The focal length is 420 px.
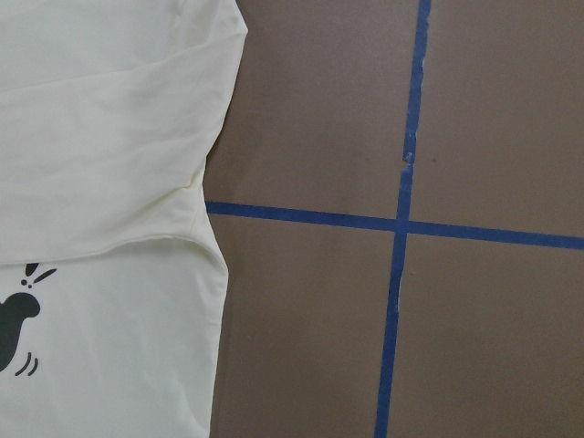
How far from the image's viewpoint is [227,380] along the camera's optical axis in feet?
1.122

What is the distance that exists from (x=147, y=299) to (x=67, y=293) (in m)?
0.065

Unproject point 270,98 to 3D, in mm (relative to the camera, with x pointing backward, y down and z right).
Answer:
(-349, -99, -19)

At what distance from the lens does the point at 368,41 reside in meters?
0.350

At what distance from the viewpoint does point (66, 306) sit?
33.9cm

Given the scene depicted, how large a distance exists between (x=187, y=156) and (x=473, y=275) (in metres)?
0.251

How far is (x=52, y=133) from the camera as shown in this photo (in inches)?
13.61

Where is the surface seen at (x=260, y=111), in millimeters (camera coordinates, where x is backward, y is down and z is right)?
(-348, -87, -27)

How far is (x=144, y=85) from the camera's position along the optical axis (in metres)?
0.349

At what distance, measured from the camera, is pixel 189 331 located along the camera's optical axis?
0.338 meters

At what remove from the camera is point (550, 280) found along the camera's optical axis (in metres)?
0.344

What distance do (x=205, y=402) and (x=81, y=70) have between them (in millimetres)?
290

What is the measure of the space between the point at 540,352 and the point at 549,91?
21.5cm

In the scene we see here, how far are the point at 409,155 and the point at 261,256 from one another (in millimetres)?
146

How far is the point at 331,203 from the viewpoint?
1.135ft

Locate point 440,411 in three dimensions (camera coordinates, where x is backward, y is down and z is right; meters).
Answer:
(-0.341, 0.158, 0.119)

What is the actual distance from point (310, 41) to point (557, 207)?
0.245m

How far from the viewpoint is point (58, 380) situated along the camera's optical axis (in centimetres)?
33.7
